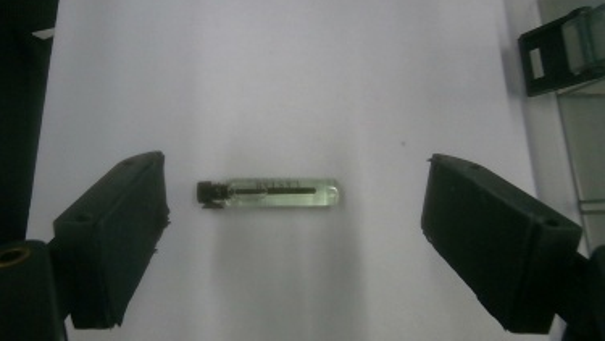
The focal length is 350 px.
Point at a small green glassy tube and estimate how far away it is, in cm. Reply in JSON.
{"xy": [242, 191], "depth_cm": 13.1}
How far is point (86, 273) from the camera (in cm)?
6.6
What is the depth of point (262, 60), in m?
0.15
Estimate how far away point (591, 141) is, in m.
0.13
